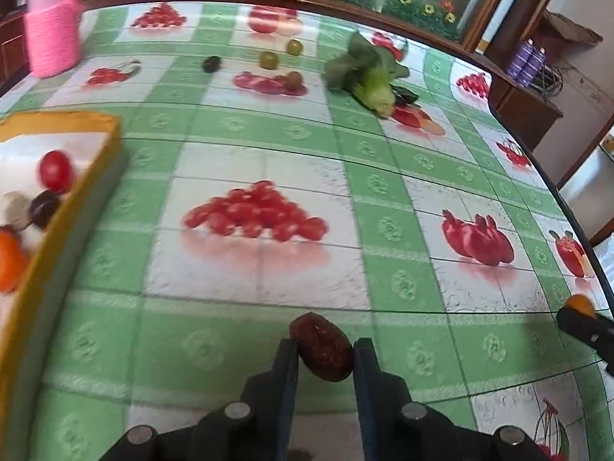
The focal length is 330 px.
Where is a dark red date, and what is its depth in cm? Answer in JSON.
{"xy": [322, 347], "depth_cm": 11.6}
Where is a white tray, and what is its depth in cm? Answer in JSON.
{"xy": [64, 119], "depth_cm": 16.1}
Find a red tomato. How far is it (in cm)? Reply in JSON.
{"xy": [55, 171], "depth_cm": 15.7}
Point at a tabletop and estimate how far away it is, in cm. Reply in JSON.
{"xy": [276, 133], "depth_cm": 27.2}
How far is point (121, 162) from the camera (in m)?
0.196
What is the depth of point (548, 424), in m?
0.178
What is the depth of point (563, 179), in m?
1.041
